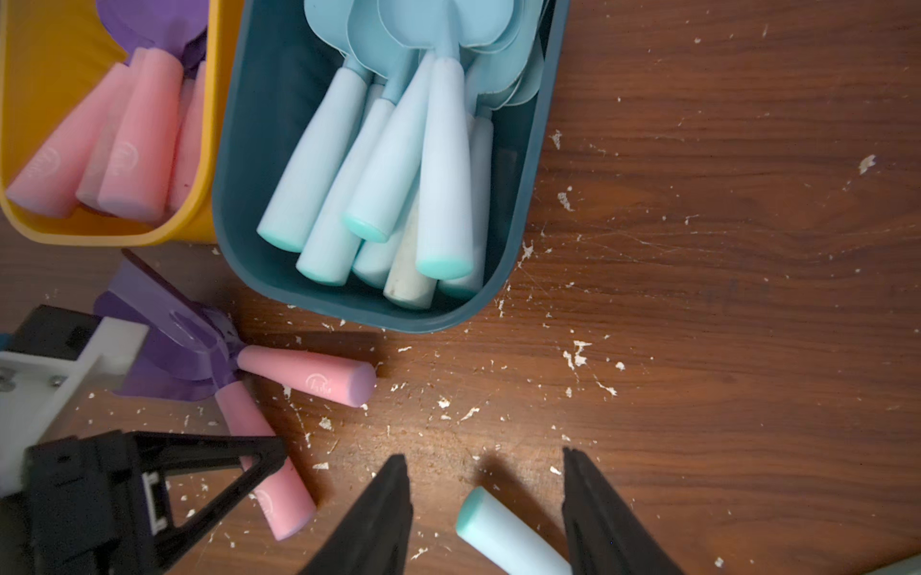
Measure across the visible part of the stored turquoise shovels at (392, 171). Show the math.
Physical size: about 8.3 cm
Endpoints: (362, 237), (429, 94)
Size in pixels = sqrt((429 - 362)^2 + (237 - 94)^2) = 158 px
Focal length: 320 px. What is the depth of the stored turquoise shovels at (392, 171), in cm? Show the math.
Depth = focal length * physical size / size in pixels = 320 * 8.3 / 158 = 16.8 cm
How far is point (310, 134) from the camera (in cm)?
19.0
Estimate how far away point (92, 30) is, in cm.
24.6
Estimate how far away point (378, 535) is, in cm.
6.8
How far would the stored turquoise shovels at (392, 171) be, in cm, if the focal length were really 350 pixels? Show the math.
Depth = focal length * physical size / size in pixels = 350 * 8.3 / 158 = 18.4 cm
